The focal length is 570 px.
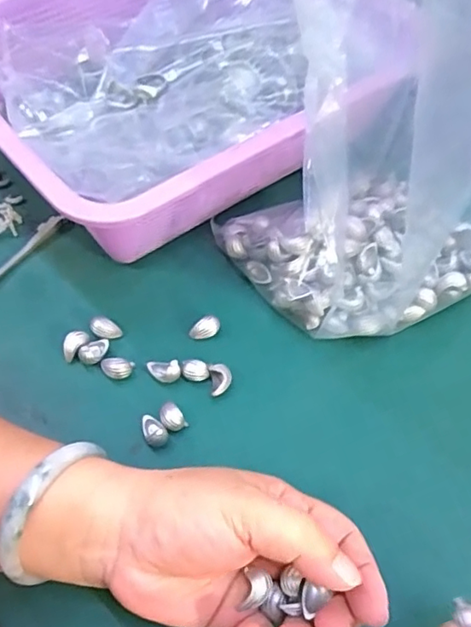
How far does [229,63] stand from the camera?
17.05 inches

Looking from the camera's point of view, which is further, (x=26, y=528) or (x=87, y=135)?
(x=87, y=135)

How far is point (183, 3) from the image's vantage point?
458mm

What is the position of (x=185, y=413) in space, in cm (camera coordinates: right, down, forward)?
(-3.0, 6.1, 33.0)

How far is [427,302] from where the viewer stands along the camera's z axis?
0.366m

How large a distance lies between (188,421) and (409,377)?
0.140m

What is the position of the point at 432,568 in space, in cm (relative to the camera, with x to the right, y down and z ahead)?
(10.5, 13.8, 29.2)

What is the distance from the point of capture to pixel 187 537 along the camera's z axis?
20.9 centimetres

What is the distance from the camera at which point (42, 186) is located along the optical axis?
1.044 feet

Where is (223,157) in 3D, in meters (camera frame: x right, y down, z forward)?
(-0.007, -0.086, 0.337)

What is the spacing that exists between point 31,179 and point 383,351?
9.20 inches

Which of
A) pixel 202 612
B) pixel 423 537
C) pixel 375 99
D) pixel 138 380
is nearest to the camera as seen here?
pixel 202 612

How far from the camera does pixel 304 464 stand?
0.318 metres

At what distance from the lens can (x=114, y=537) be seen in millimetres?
223

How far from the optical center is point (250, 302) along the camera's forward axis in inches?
15.12

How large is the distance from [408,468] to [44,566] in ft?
0.666

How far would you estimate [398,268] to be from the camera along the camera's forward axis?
1.230 ft

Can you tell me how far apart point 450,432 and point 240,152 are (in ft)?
0.671

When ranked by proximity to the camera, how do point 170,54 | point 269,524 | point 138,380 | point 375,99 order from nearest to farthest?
point 269,524 < point 138,380 < point 375,99 < point 170,54

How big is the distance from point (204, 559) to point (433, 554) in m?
0.150

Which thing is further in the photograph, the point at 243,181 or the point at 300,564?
the point at 243,181

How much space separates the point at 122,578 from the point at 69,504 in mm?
38

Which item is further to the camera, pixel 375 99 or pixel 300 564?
pixel 375 99
